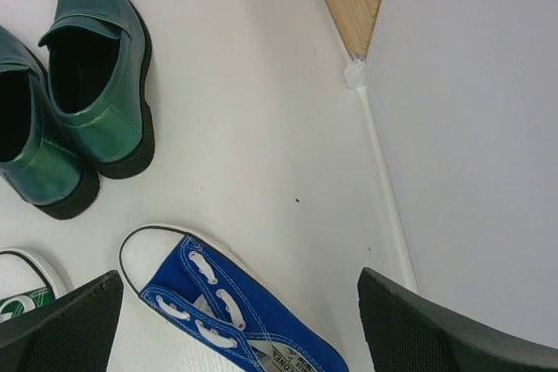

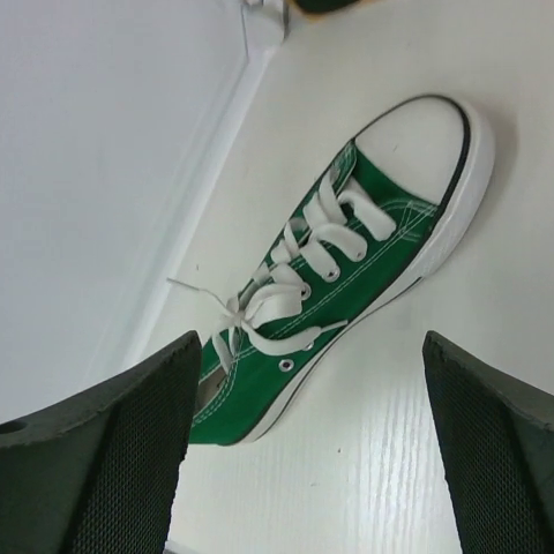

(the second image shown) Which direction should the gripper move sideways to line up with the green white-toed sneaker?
Right.
